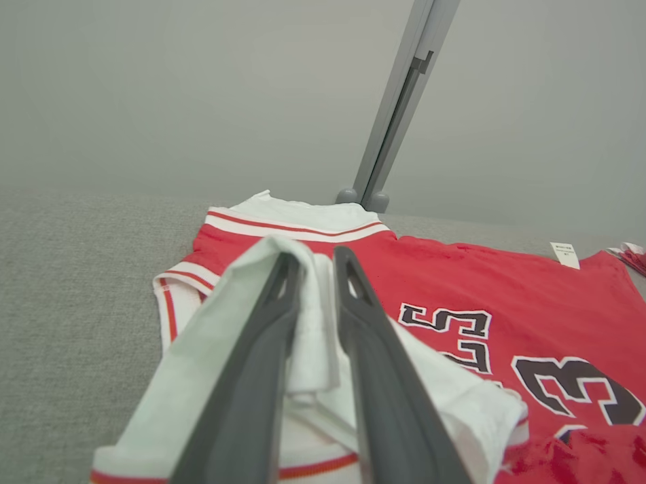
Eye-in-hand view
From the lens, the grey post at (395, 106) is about 572 millimetres away.
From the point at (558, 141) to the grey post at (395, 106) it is 379 millimetres.
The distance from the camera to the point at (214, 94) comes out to 507 millimetres.
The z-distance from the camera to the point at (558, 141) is 668 millimetres.
